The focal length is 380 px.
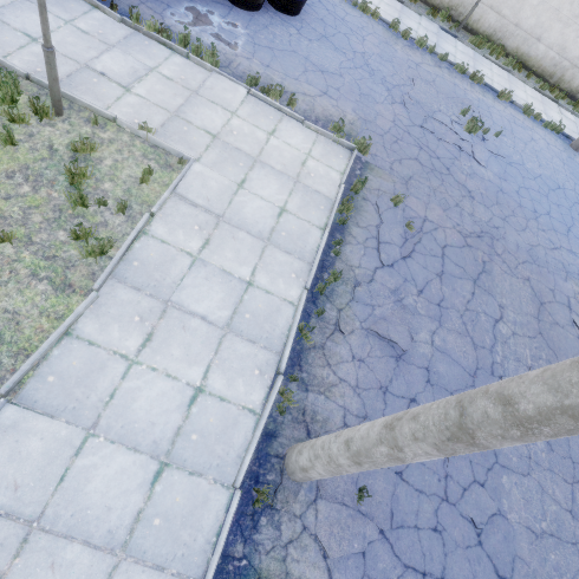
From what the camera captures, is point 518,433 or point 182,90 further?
point 182,90

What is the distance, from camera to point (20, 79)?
7.02 metres

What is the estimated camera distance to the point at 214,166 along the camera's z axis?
7.76m

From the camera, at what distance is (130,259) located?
20.5ft

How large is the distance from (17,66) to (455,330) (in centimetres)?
1006

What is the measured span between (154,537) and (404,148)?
34.3 ft

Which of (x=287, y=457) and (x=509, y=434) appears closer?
(x=509, y=434)

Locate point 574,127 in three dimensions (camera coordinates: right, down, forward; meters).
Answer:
(13.54, -7.74, 16.73)

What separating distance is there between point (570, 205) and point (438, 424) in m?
13.9

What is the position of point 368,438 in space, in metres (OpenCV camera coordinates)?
(0.76, 1.41, 3.72)

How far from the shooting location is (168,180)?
7.19 metres

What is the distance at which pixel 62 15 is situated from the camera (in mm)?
8140

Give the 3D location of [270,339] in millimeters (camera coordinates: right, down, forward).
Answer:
(-310, 811, 6478)

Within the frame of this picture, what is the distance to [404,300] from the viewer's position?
795cm

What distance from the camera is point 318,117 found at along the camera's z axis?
9.83 meters

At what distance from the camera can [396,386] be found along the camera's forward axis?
22.8 ft

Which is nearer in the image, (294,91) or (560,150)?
(294,91)

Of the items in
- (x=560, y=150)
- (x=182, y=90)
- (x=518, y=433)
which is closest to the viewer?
(x=518, y=433)

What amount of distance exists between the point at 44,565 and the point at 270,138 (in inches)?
320

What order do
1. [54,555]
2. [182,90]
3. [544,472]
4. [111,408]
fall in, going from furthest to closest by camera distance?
[182,90] > [544,472] > [111,408] > [54,555]

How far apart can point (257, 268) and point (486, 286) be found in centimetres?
586

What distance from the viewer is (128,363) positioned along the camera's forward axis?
18.2ft

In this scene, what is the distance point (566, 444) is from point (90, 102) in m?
11.7
